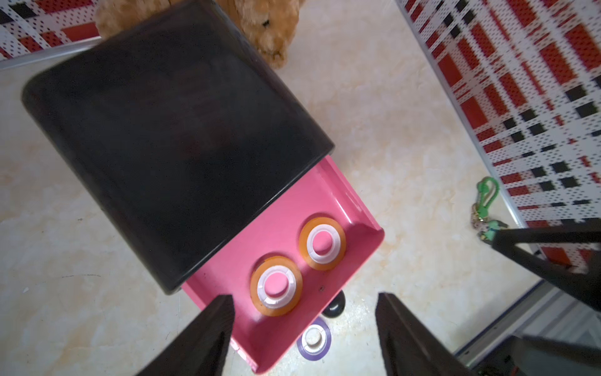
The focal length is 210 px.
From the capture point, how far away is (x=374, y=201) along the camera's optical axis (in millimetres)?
391

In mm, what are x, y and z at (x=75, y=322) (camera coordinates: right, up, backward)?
(-307, -174, -285)

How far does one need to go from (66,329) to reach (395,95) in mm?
649

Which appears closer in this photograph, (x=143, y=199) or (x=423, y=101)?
(x=143, y=199)

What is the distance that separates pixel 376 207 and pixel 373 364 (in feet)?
0.778

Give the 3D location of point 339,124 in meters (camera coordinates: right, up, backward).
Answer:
(0.073, 0.110, -0.409)

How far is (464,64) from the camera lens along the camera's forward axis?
18.69 inches

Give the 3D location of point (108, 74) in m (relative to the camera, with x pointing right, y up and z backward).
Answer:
(-0.159, 0.086, -0.173)

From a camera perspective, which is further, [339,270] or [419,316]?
[419,316]

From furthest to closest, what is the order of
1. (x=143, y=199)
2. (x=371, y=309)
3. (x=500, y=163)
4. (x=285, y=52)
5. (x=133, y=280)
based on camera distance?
(x=500, y=163) → (x=285, y=52) → (x=371, y=309) → (x=133, y=280) → (x=143, y=199)

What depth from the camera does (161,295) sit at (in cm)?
30.7

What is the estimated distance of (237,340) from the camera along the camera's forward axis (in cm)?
18.6

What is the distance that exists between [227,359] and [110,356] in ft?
0.504

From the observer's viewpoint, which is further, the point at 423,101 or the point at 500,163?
the point at 500,163

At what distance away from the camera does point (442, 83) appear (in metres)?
0.522

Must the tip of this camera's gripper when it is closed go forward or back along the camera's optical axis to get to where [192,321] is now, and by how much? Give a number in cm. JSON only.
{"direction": "back", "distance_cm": 1.9}

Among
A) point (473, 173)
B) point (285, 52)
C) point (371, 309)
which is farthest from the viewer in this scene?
point (473, 173)

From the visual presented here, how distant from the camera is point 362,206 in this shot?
0.742 ft

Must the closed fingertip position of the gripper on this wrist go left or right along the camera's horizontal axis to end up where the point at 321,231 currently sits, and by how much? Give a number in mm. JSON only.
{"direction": "right", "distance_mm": 22}

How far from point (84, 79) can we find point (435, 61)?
66.3 centimetres

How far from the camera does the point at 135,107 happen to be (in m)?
0.172

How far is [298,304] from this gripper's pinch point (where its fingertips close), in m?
0.137

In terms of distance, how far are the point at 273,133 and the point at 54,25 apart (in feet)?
1.487

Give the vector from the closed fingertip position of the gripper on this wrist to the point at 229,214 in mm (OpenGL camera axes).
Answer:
(-57, 29, -73)

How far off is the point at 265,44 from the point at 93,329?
1.591 ft

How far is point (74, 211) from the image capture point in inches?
12.19

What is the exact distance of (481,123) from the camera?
0.493 metres
